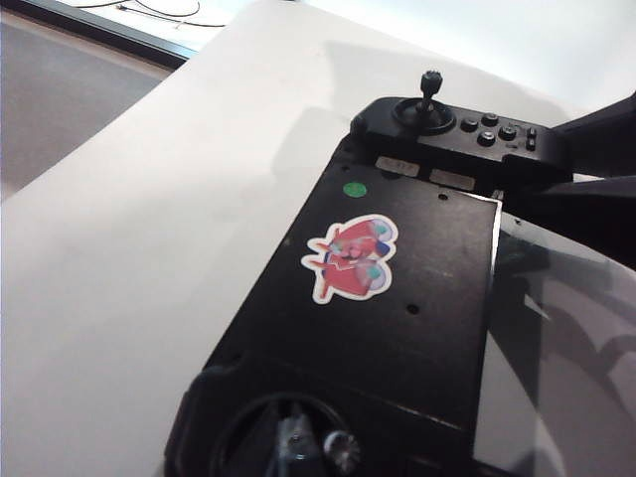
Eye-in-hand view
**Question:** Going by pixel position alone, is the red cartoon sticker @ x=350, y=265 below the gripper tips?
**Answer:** No.

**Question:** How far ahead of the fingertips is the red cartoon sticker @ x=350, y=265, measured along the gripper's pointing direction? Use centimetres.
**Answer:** Counting only the direction the gripper points, the red cartoon sticker @ x=350, y=265 is ahead of the jaw tips by 7.4 cm.

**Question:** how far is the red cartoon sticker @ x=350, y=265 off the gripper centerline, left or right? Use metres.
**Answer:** The arm's lateral step to align the jaws with the red cartoon sticker @ x=350, y=265 is 0.017 m right.

